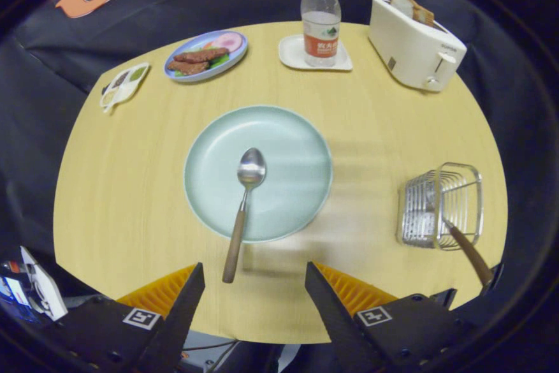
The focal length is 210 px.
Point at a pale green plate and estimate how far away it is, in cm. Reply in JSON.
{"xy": [287, 138], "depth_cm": 28.2}
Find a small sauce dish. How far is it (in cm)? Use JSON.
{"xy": [124, 85], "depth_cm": 41.5}
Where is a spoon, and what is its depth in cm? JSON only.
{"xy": [245, 204], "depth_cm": 25.2}
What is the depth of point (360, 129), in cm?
26.8
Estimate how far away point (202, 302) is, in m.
0.242
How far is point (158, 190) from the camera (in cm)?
31.1
